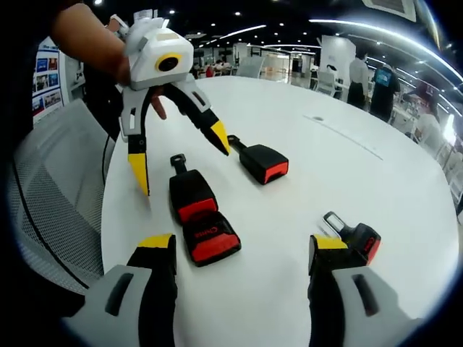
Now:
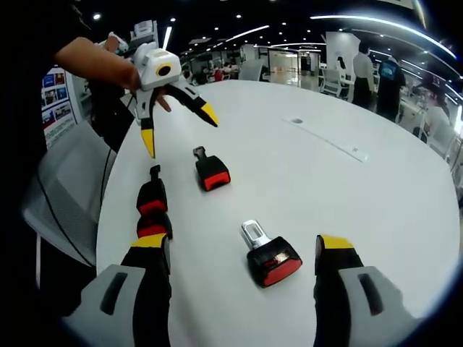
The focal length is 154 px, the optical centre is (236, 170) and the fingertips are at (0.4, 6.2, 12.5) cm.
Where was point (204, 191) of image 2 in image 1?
[260, 184]
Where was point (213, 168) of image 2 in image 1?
[272, 158]
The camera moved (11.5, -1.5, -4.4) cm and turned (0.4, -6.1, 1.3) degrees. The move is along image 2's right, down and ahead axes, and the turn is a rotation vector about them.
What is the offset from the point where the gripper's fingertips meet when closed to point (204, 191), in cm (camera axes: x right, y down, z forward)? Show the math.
In image 1: (260, 184)
Lens distortion: small
With the camera's turn undone = (260, 184) rotated by (-0.4, 6.1, -1.3) degrees = (277, 185)
Parallax in x = 277 - 204 = 73 px
Pixels from centre = 277 - 236 = 41 px
Depth = (focal length * move right - pixels from centre * move ahead) / parallax = (154 * 11.5 - 41 * (-4.4)) / 73 = (1771 - (-180.4)) / 73 = 1951.4 / 73 = 26.7 cm
Right of the camera ≈ -5.7 cm
Down from the camera ≈ 3.8 cm
Offset = (right, down, depth) - fingertips = (-5.7, 3.8, 26.7) - (0.4, 6.2, 12.5) = (-6.1, -2.4, 14.2) cm
If I closed now, would that point be between the fingertips? no
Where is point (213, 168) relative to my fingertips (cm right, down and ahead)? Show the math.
In image 1: (272, 158)
Lens distortion: small
With the camera's turn undone = (272, 158) rotated by (-0.4, 6.1, -1.3) degrees = (289, 158)
Parallax in x = 289 - 213 = 76 px
Pixels from centre = 289 - 236 = 53 px
Depth = (focal length * move right - pixels from centre * move ahead) / parallax = (154 * 11.5 - 53 * (-4.4)) / 76 = (1771 - (-233.2)) / 76 = 2004.2 / 76 = 26.4 cm
Right of the camera = (x - centre x) * depth / focal length = (213 - 236) * 26.4 / 154 = -3.9 cm
Down from the camera = (y - centre y) * depth / focal length = (168 - 170) * 26.4 / 154 = -0.3 cm
Offset = (right, down, depth) - fingertips = (-3.9, -0.3, 26.4) - (0.4, 6.2, 12.5) = (-4.3, -6.5, 13.9) cm
If I closed now, would that point be between the fingertips? no
